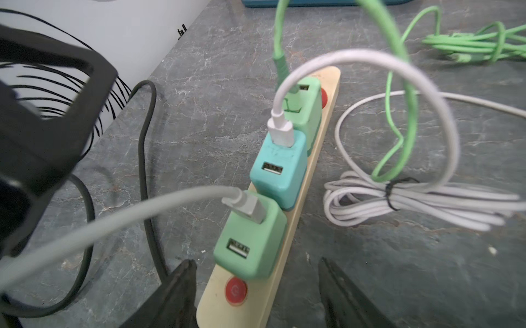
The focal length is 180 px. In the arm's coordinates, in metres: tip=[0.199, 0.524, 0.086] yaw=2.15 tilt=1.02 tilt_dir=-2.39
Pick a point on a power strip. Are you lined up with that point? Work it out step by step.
Power strip: at (253, 315)
Spot straight below the gripper: (258, 268)
Offset right in the image ≈ -0.016 m
Offset up in the image ≈ -0.024 m
Image right, in the arm's axes = (cos(yaw), sin(yaw)) = (cos(2.15), sin(2.15)) = (-0.547, 0.837)
Image up, in the arm's axes = (-sin(yaw), cos(yaw)) = (-0.837, -0.547)
Move = offset right × image right + offset up × image up = -0.016 × (-0.547, 0.837) + (-0.024) × (-0.837, -0.547) = (0.029, 0.000) m
Goal = tip + move = (0.199, 0.524) + (0.029, 0.000) = (0.228, 0.524) m
Length of the move = √(0.029² + 0.000²) = 0.029 m
Lined up (within 0.02 m)? 0.029 ≥ 0.02, so no
